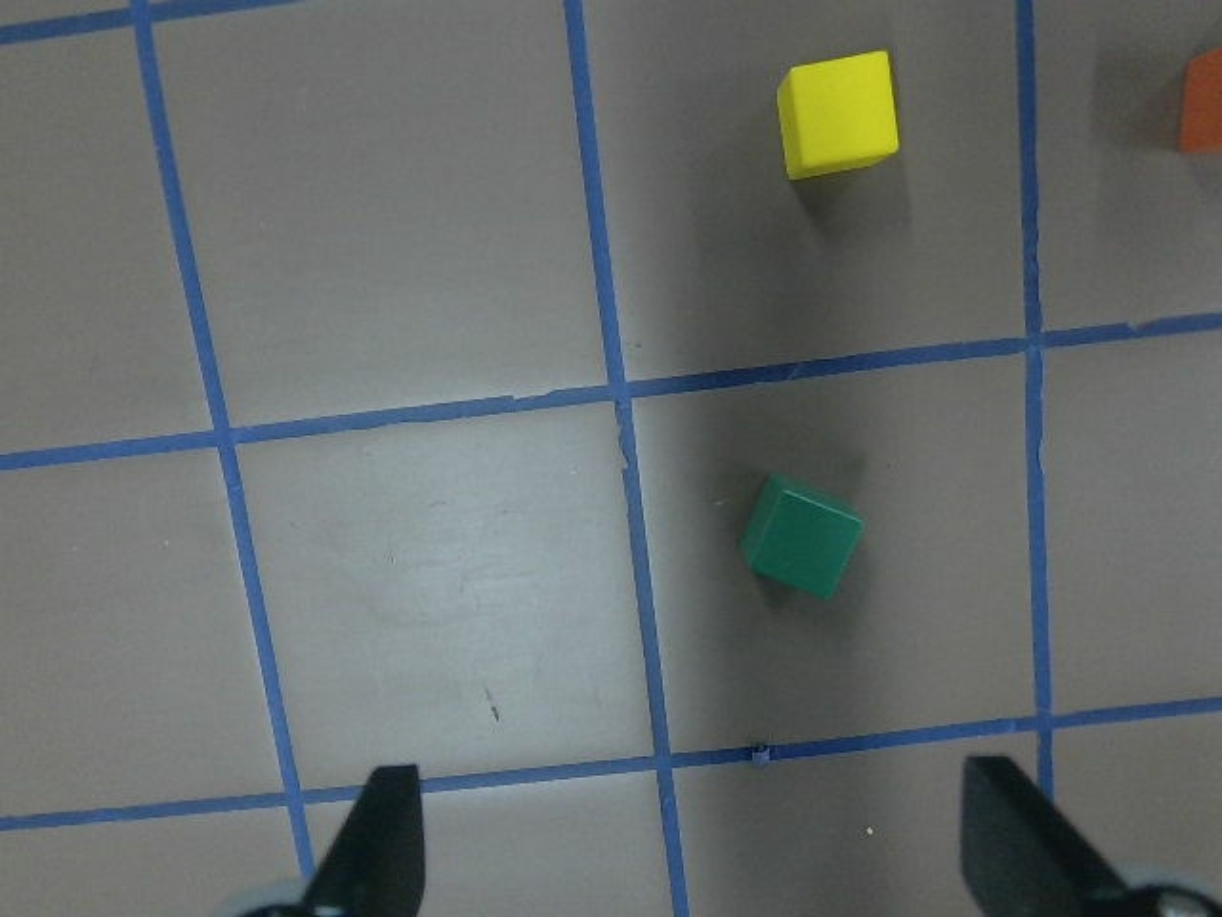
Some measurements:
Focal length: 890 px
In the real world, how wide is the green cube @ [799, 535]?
5.7 centimeters
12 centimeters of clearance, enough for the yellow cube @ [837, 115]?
yes
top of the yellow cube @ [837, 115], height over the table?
5.0 centimeters
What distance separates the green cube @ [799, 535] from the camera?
47.9 centimeters
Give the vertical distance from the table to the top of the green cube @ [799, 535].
5.3 centimeters
